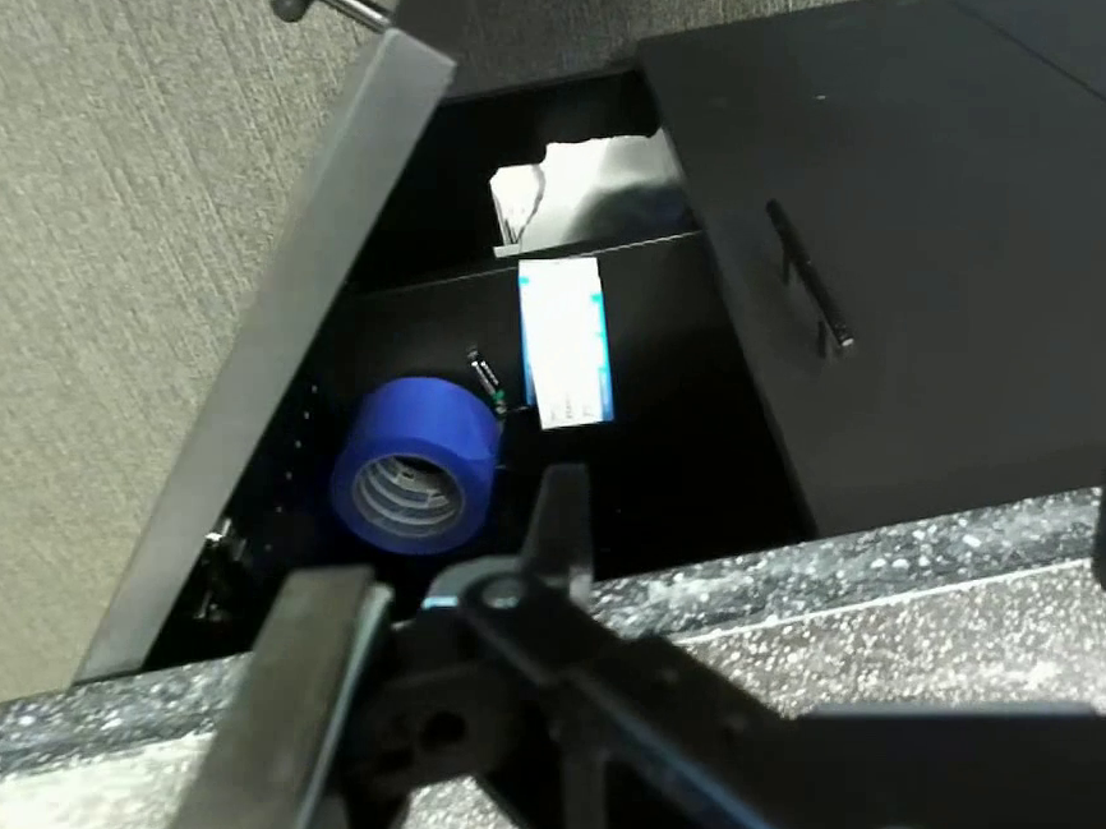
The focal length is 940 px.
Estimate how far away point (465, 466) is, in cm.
65.9
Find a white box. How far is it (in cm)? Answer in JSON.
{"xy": [565, 345], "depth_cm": 66.0}
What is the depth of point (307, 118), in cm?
102.1
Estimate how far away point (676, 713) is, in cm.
8.6
